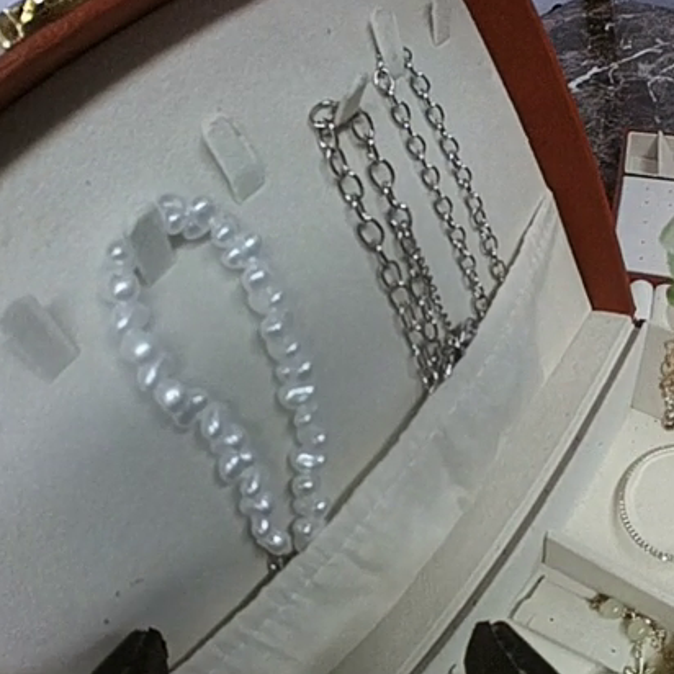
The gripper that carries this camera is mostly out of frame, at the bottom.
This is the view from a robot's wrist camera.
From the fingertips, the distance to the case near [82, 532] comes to 5 centimetres.
